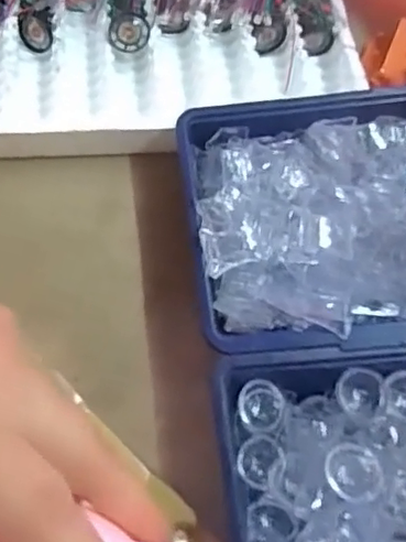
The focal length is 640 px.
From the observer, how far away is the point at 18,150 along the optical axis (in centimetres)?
39.7

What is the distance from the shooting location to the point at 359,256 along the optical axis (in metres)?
0.376

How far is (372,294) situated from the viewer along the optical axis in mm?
370

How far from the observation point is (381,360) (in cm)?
35.3

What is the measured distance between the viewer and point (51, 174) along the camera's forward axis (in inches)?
16.27

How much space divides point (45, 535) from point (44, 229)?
0.271 metres

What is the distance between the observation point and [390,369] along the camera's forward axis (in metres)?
0.359

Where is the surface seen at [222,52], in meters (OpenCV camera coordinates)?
(0.015, -0.160, 0.452)

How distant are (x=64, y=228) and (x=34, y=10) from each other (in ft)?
0.508

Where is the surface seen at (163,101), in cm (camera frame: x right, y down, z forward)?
(-2.6, -11.3, 41.3)

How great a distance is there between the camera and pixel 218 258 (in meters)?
0.365

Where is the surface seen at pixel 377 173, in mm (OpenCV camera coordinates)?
(98, -59, 379)

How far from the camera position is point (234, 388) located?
1.189ft

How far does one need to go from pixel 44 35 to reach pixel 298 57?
0.588 ft

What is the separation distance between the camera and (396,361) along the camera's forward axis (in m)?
0.357

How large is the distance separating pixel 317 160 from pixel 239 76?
107mm
